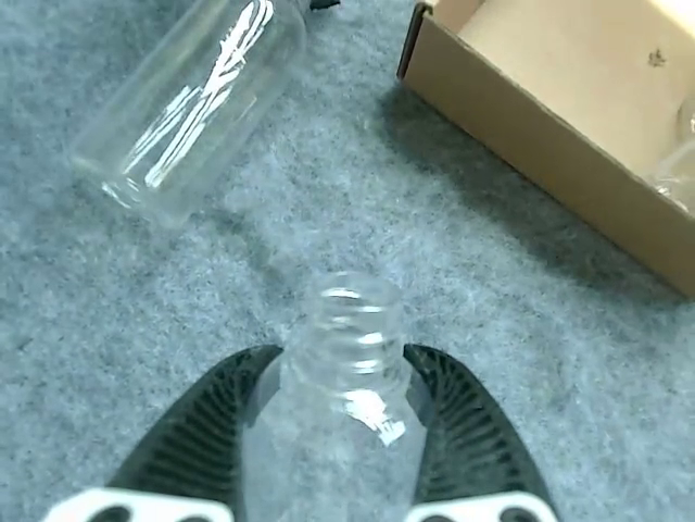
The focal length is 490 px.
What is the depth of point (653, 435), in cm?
17.4
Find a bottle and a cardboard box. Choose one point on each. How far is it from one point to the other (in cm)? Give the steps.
Bottle: pixel (160, 144), depth ≈ 18.8 cm
Cardboard box: pixel (572, 87), depth ≈ 21.4 cm
Difference in the image plane ≈ 17.2 cm
Depth difference = 21.4 - 18.8 = 2.6 cm
Distance = sqrt(difference in the image plane^2 + depth difference^2) = sqrt(17.2^2 + 2.6^2) = 17.4 cm
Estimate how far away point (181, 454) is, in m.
0.081
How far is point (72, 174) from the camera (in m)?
0.181
